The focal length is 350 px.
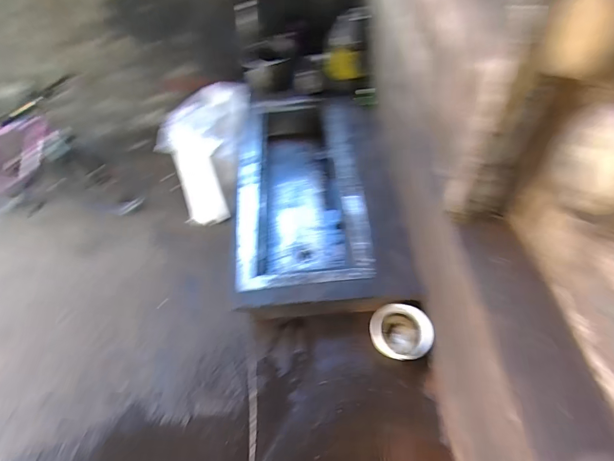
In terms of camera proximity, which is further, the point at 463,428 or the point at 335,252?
the point at 335,252

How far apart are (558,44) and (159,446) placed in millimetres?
2408

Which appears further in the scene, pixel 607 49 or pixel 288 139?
pixel 288 139

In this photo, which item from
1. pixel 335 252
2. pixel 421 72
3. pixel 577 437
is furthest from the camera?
pixel 335 252

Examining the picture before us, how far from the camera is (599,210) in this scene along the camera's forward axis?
0.44 meters

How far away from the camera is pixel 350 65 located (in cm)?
207.1

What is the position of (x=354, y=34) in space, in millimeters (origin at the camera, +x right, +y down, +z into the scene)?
(266, -1096, 1953)

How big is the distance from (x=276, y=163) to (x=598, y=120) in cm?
195.5

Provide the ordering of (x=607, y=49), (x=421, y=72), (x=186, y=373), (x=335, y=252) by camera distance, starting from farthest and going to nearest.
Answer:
(x=186, y=373), (x=335, y=252), (x=421, y=72), (x=607, y=49)

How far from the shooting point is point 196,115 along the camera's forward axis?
2.49 m

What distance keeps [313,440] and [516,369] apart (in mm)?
759

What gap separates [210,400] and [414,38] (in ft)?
7.03

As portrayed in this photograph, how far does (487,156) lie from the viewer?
0.88 metres

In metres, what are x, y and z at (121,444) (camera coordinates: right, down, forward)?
(-1.041, 1.197, 1.959)

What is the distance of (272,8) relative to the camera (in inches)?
85.26

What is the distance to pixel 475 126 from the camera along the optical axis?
32.58 inches

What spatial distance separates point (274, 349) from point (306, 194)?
897 millimetres

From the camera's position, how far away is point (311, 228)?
6.207 ft

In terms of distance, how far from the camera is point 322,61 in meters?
2.08

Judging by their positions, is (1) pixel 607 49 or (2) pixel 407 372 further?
(2) pixel 407 372

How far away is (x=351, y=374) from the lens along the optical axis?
1342 mm

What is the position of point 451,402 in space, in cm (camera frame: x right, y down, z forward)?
(49.1, 58.5, 118.9)

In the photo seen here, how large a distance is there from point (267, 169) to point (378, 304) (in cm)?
88.8
